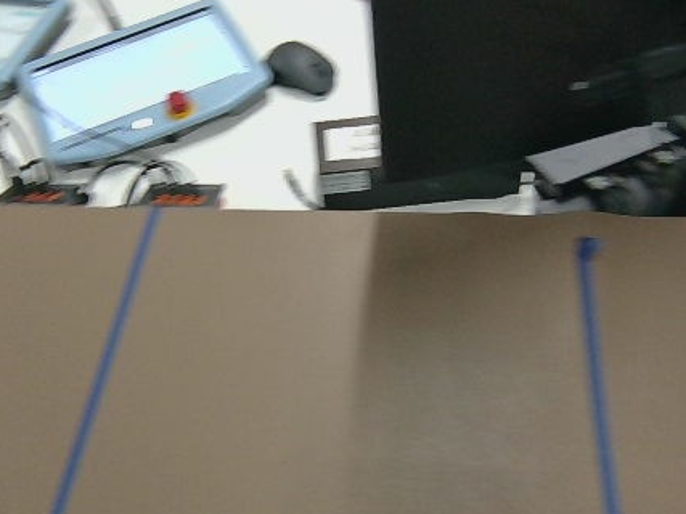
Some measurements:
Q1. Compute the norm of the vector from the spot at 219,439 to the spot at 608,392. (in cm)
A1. 30.2 centimeters.

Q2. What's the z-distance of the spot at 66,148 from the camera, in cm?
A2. 90.7 centimeters.

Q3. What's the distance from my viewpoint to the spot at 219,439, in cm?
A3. 57.5 centimeters.

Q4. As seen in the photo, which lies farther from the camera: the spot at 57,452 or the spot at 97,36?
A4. The spot at 97,36.

